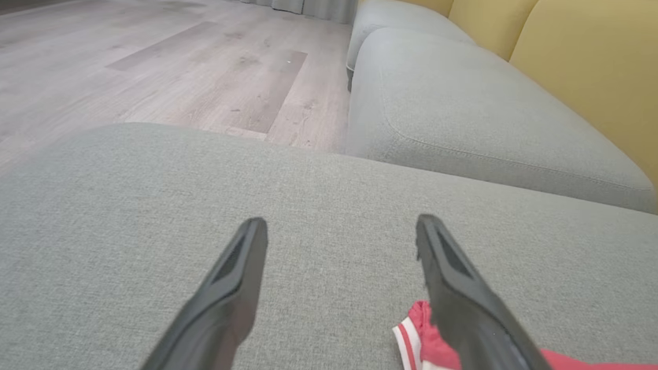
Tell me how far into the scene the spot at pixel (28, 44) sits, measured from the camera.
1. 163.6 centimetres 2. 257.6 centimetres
1. 163.6 centimetres

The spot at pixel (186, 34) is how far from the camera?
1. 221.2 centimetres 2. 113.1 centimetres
1. 221.2 centimetres

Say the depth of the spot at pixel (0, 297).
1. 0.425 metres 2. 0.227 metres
2. 0.227 metres

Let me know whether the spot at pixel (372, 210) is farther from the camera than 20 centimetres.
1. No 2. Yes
2. Yes

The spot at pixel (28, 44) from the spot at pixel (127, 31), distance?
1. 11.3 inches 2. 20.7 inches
2. 20.7 inches

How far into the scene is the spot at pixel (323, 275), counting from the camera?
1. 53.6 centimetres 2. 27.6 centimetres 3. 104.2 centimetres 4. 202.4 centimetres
2. 27.6 centimetres

